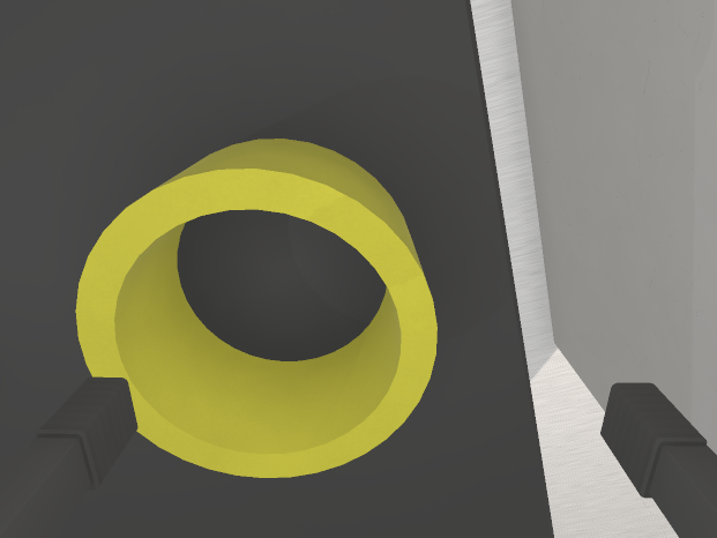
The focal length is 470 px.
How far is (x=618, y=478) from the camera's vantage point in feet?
3.419

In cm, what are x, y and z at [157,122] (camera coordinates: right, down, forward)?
(-6.4, -4.6, 14.9)

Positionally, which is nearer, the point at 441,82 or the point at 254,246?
the point at 441,82

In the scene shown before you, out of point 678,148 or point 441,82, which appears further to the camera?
point 678,148

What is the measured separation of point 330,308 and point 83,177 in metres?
0.095

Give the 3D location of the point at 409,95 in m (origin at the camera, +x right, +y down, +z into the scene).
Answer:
(0.016, -0.054, 0.146)

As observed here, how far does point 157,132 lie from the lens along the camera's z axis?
0.491 feet

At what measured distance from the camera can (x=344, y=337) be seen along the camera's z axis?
18.1cm

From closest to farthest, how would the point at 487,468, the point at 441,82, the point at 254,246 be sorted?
the point at 441,82
the point at 254,246
the point at 487,468

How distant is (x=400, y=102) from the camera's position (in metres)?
0.147

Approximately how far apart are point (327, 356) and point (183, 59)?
0.113 metres

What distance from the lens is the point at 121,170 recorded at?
154 mm

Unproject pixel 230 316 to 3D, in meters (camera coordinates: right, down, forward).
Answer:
(-0.048, 0.018, 0.177)

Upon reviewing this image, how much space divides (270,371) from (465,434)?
89 mm

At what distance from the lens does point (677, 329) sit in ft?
1.503

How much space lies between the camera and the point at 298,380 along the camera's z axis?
0.569 feet

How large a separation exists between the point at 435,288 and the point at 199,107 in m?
0.101

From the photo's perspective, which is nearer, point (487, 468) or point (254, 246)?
point (254, 246)

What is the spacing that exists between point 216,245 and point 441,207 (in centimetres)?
8.0

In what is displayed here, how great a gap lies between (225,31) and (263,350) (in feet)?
0.365

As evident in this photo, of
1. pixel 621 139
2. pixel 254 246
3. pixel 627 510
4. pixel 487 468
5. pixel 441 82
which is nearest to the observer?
pixel 441 82

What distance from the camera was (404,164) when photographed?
0.509 feet

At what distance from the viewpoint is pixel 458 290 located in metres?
0.174
